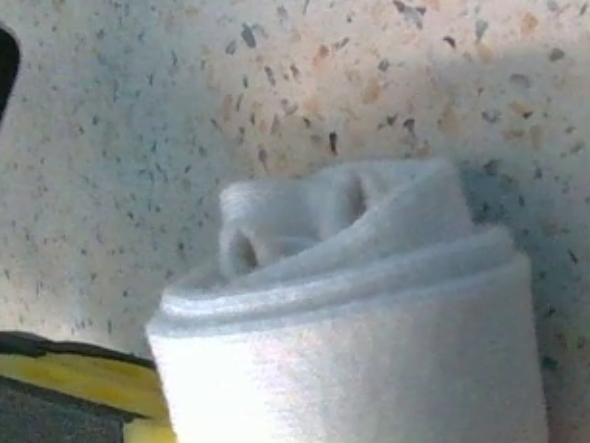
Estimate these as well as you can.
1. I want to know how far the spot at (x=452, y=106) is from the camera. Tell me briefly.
109 mm or so.
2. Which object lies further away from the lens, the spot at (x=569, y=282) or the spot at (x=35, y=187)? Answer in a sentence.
The spot at (x=35, y=187) is the more distant one.
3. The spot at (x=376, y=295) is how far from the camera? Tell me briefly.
Close to 82 mm.
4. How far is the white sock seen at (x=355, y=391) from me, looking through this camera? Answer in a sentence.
I'd say 81 mm.
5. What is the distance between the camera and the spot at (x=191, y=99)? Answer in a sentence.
The depth is 163 mm.
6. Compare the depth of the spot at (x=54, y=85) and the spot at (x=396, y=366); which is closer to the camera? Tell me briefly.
the spot at (x=396, y=366)
